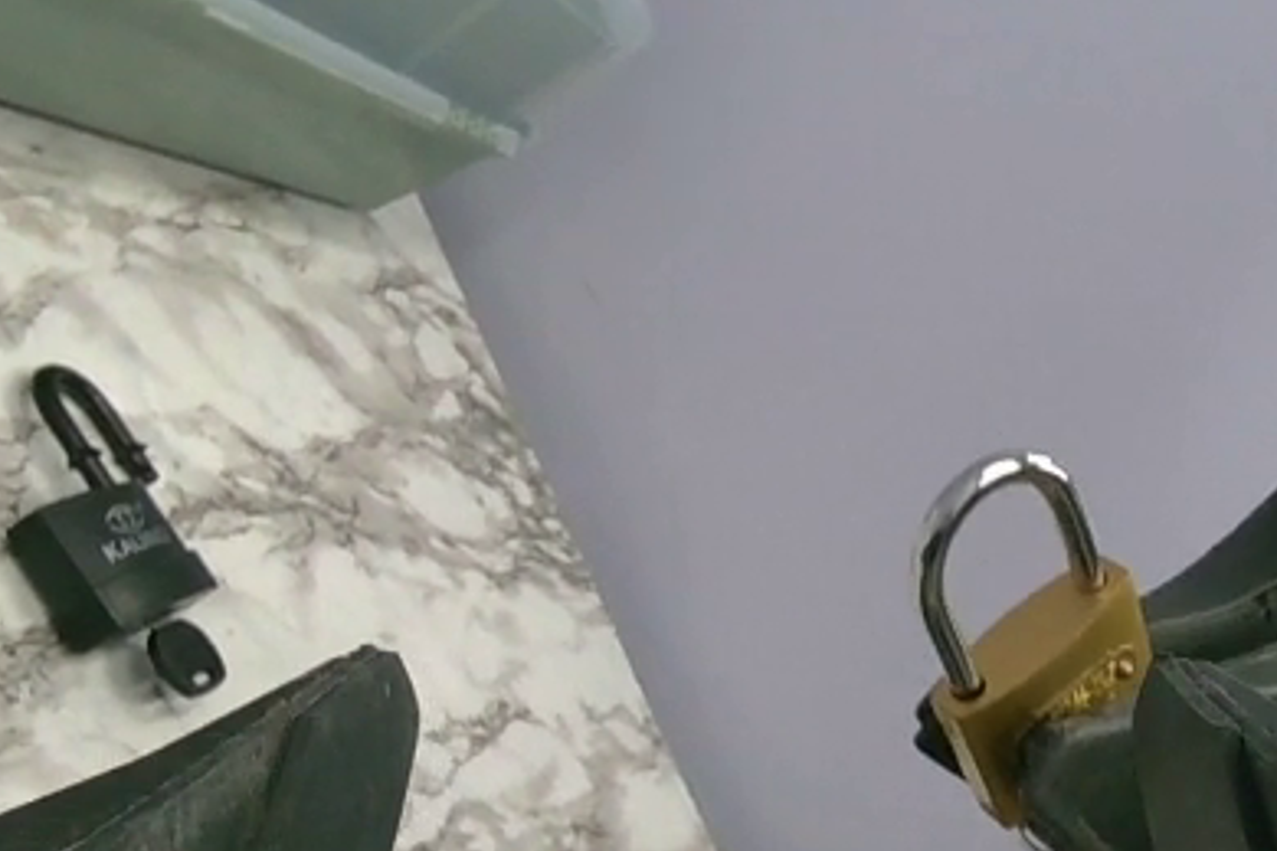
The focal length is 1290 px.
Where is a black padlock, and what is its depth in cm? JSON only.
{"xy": [103, 554], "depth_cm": 42.1}
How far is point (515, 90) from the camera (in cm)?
69.5
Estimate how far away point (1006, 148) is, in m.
0.810
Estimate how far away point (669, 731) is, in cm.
86.2
